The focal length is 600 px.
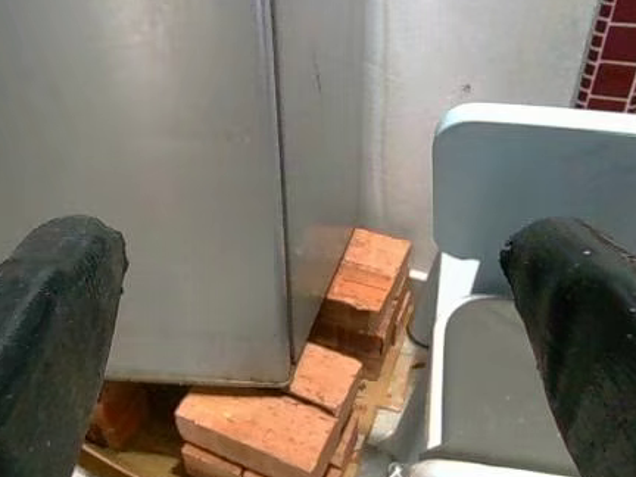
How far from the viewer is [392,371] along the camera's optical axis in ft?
3.710

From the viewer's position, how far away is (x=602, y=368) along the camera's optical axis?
0.255ft

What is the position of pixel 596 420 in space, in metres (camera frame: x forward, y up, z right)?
(0.080, -0.024, 0.036)

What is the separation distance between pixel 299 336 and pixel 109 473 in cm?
41.8

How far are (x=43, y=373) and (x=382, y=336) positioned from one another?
98.0 cm

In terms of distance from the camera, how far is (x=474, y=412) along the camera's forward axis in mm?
569

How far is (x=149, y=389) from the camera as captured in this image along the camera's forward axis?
1.047m

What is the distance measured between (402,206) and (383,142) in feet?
0.458

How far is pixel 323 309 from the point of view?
101.5 cm

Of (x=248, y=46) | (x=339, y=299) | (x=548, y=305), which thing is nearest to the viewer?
(x=548, y=305)

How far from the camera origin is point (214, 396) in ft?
2.809

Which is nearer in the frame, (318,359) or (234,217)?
(234,217)

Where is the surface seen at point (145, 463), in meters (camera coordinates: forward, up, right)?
(0.983, -0.379, -0.292)

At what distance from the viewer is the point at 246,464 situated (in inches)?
32.46

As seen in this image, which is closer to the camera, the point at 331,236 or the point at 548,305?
the point at 548,305

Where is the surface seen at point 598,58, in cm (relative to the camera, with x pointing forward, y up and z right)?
(83.2, 25.1, 38.9)

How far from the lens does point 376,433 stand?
1031 mm

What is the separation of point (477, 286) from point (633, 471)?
0.639 m

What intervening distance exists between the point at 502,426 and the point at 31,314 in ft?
1.821

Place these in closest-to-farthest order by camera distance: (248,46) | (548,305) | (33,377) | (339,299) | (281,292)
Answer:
(33,377) < (548,305) < (248,46) < (281,292) < (339,299)

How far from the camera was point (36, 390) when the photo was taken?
64 millimetres

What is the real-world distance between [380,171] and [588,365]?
3.357 feet

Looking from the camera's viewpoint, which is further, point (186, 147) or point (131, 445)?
point (131, 445)
